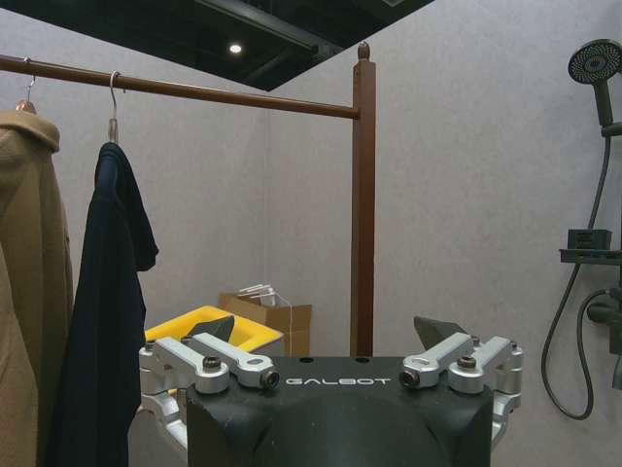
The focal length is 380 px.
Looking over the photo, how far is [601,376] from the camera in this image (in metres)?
1.187

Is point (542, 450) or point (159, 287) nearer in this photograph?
point (542, 450)

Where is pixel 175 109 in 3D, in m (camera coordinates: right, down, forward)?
(-0.790, -0.754, 2.277)

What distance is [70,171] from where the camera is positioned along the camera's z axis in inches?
76.19

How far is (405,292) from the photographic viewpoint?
159.2 centimetres

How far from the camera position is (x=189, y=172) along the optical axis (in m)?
2.331

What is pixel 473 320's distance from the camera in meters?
1.419

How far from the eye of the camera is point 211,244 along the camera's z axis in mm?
2416

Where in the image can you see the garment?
(101, 321)

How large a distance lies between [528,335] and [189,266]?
5.968 feet

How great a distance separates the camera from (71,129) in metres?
1.931

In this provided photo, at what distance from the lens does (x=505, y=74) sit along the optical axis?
1395mm

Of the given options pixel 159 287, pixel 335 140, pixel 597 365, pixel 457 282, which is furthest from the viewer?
pixel 159 287

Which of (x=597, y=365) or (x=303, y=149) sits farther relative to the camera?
(x=303, y=149)

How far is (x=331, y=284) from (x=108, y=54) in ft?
5.694

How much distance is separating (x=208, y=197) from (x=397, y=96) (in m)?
1.315

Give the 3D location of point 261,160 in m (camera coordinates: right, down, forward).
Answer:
(-0.309, -0.514, 2.613)

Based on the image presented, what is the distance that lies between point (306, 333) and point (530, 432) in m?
0.988
